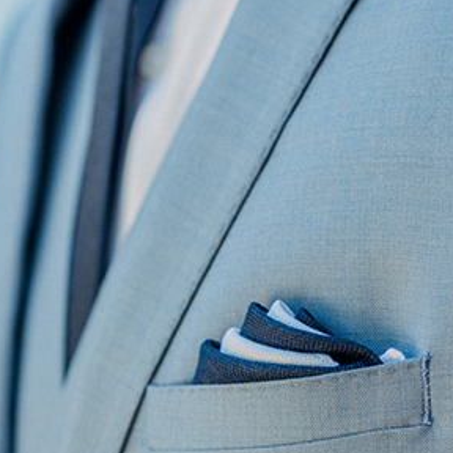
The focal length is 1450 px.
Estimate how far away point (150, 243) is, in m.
0.502
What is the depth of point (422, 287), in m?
0.453
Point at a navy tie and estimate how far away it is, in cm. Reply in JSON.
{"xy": [129, 5], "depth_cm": 60.6}
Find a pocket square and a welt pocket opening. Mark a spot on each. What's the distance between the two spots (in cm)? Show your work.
Pocket square: pixel (282, 349), depth ≈ 46.0 cm
Welt pocket opening: pixel (287, 409), depth ≈ 46.6 cm
Difference in the image plane ≈ 2.0 cm
Depth difference = 46.6 − 46.0 = 0.6 cm
Total distance = √(difference in the image plane² + depth difference²) = √(2.0² + 0.6²) = 2.1 cm
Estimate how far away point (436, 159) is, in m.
0.456
